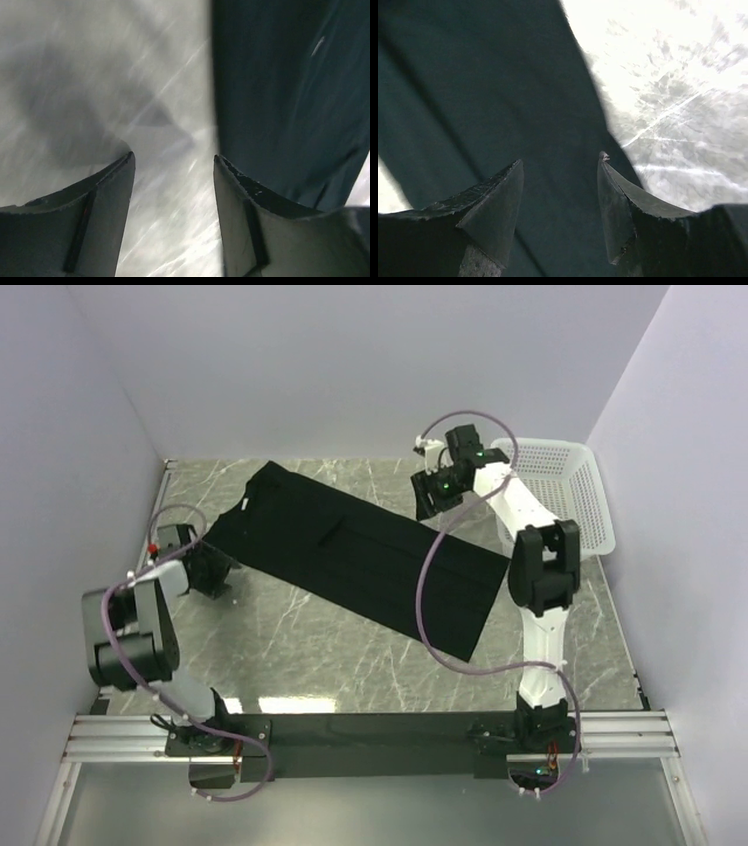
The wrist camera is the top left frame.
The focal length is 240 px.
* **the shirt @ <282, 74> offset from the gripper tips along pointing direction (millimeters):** 69
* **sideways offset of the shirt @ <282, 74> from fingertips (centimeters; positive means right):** 8
